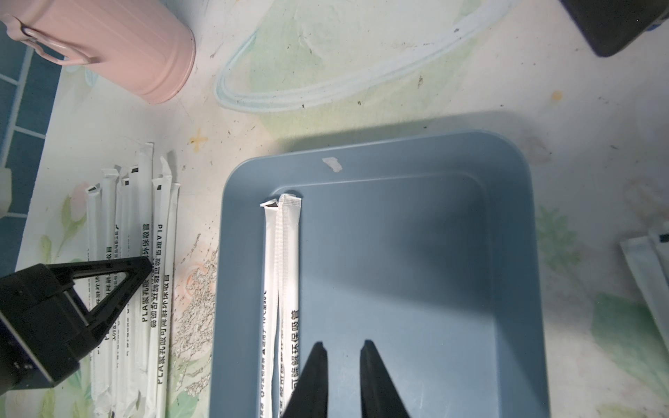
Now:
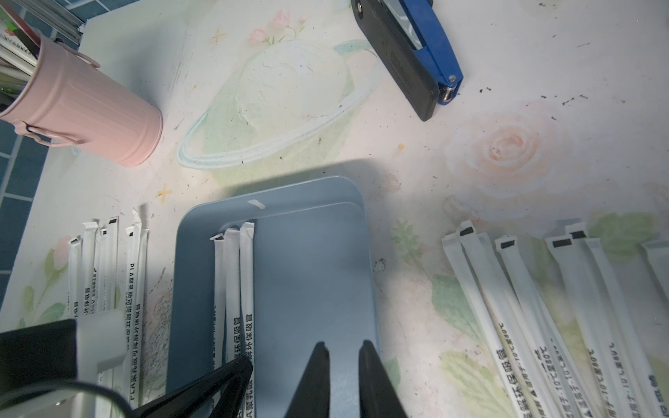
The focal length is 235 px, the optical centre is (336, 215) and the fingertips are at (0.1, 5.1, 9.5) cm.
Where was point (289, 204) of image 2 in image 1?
[376, 168]
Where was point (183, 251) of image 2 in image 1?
[230, 217]
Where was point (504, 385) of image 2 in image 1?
out of view
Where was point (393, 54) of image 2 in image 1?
out of view
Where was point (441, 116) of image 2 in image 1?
[635, 50]
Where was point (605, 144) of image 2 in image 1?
out of view
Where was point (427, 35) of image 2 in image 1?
out of view
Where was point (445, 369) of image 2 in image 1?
out of view
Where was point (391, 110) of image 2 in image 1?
[542, 39]
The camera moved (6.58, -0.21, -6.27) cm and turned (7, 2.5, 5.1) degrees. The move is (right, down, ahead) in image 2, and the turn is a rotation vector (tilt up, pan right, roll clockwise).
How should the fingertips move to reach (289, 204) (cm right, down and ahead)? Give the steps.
In image 1: (376, 168)
Lens distortion: small
Corrected for the turn = (376, 168) rotated by (-7, -2.5, -5.1) degrees = (362, 195)
Shift in x = 362 - 289 = 73 px
Pixels from centre = 362 - 336 = 26 px
Depth = (focal length · move right - pixels from centre · move ahead) / shift = (235 · 6.58 - 26 · (-6.27)) / 73 = (1546.3 - (-163.02)) / 73 = 1709.32 / 73 = 23.4 cm
Right of the camera = (x - centre x) · depth / focal length = (289 - 336) · 23.4 / 235 = -4.7 cm
Down from the camera = (y - centre y) · depth / focal length = (204 - 215) · 23.4 / 235 = -1.1 cm
Offset = (right, down, depth) - fingertips = (-4.7, -1.1, 23.4) - (0.1, 5.1, 9.5) = (-4.8, -6.2, 13.9) cm
Would closing now pinch that exact spot? no
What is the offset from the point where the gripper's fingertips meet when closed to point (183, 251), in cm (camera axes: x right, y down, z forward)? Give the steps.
In image 1: (230, 217)
Lens distortion: small
Corrected for the turn = (230, 217) rotated by (-7, -2.5, -5.1) degrees = (218, 256)
Shift in x = 218 - 183 = 35 px
Pixels from centre = 218 - 336 = -118 px
Depth = (focal length · move right - pixels from centre · move ahead) / shift = (235 · 6.58 - (-118) · (-6.27)) / 35 = (1546.3 - 739.86) / 35 = 806.44 / 35 = 23.0 cm
Right of the camera ≈ -15.0 cm
Down from the camera ≈ 3.3 cm
Offset = (right, down, depth) - fingertips = (-15.0, 3.3, 23.0) - (0.1, 5.1, 9.5) = (-15.1, -1.8, 13.5) cm
Would closing now pinch that exact spot? no
